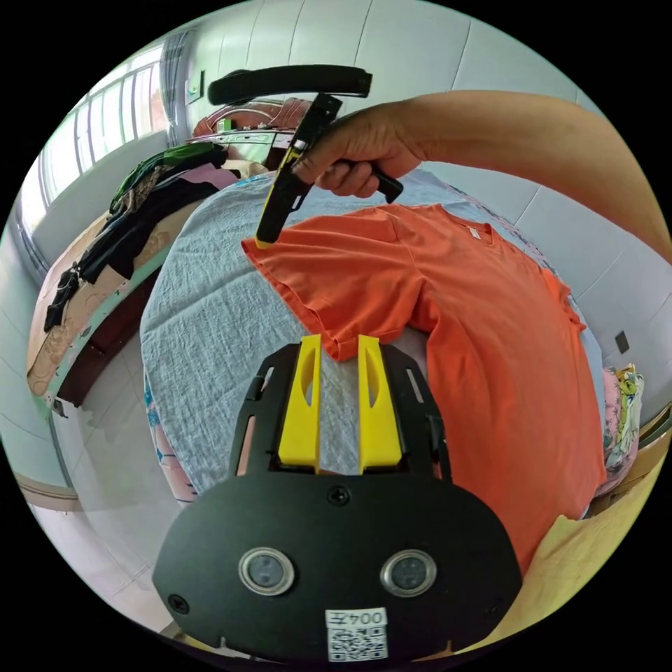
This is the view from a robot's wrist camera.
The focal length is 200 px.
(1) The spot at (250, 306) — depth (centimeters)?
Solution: 21.1 cm or so.
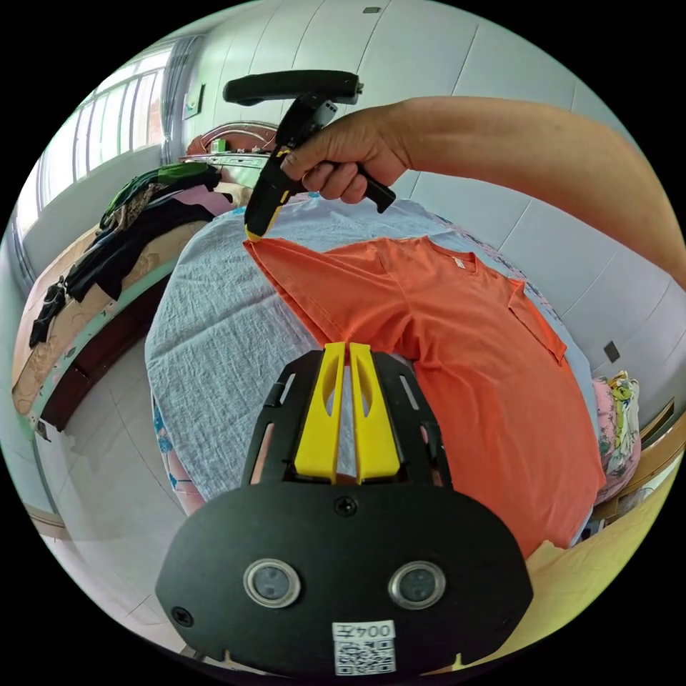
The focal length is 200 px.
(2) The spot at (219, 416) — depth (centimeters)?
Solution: 17.1 cm or so.
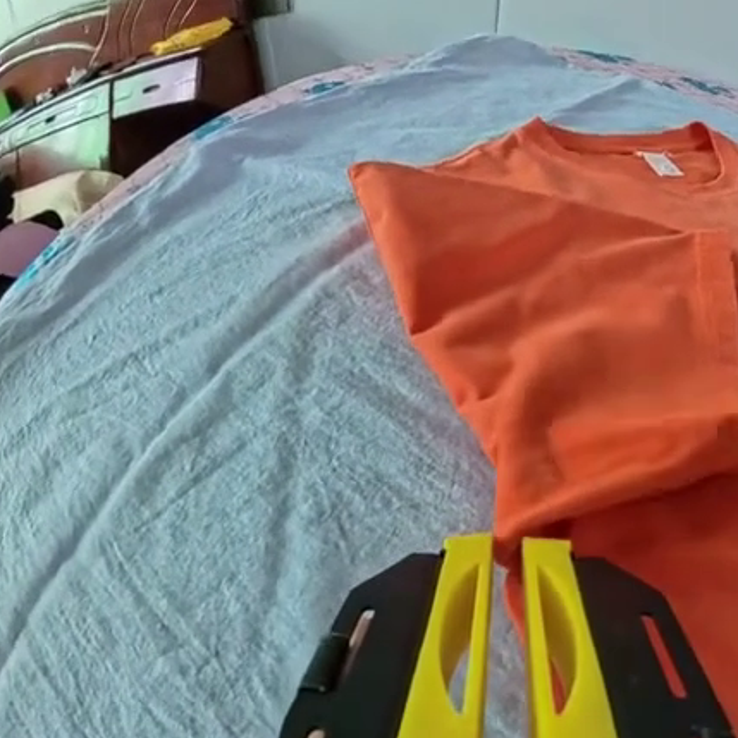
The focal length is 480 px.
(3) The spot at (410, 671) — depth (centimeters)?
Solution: 7.2 cm or so.
